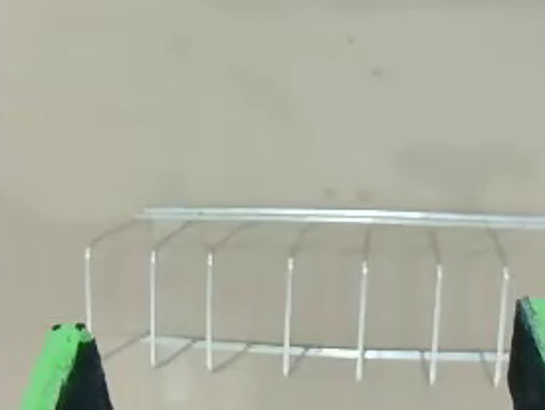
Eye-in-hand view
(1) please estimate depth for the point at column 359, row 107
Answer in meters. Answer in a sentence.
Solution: In camera coordinates, the point at column 359, row 107 has a depth of 0.446 meters.
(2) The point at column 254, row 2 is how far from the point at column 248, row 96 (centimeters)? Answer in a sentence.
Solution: The direct distance between the point at column 248, row 96 and the point at column 254, row 2 works out to 6.0 centimeters.
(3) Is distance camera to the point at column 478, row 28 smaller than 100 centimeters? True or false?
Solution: true
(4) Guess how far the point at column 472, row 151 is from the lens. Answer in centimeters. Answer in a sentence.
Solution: The point at column 472, row 151 appears at a camera distance of 43.6 centimeters.
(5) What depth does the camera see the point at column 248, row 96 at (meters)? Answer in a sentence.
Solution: The distance from the camera to the point at column 248, row 96 is 0.458 meters.
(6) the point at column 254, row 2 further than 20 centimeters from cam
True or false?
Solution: true
